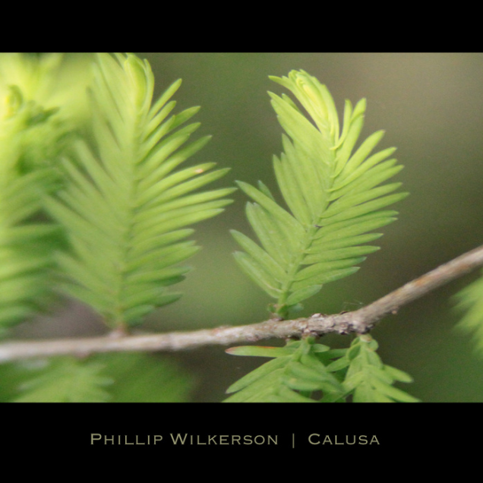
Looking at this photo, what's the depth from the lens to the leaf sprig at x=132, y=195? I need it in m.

Maybe 0.107 m.

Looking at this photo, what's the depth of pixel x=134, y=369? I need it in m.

Maybe 0.142 m.

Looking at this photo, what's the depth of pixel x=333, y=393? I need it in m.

Maybe 0.102 m.

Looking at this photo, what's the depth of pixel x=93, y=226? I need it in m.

Maybe 0.108 m.

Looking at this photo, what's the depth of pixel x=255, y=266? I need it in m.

Maybe 0.111 m.

